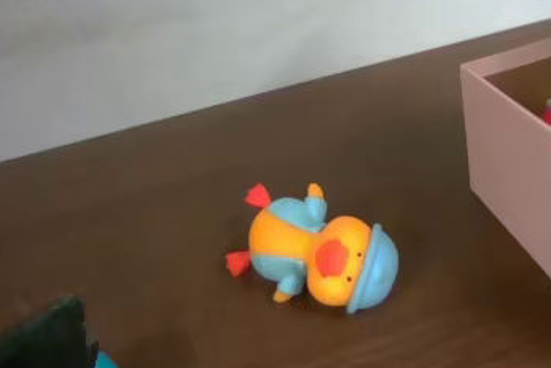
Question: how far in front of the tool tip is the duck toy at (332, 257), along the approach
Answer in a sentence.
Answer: Looking down the gripper's axis, the fingertips are behind the duck toy at (332, 257) by 6.4 inches.

